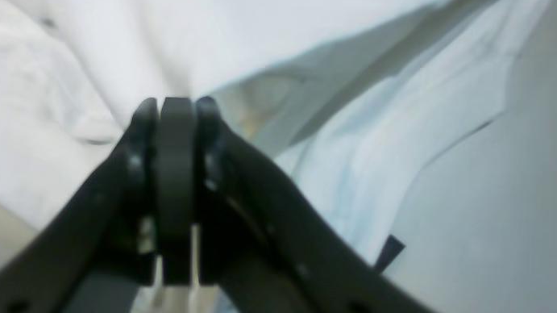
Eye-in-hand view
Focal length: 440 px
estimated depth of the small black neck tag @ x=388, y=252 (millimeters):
208
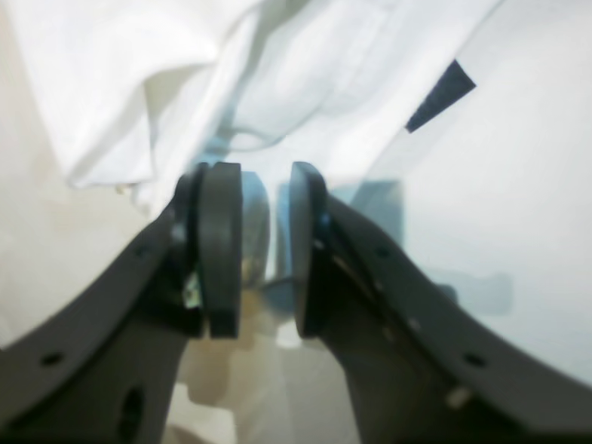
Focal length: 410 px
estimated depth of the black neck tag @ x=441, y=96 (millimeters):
115
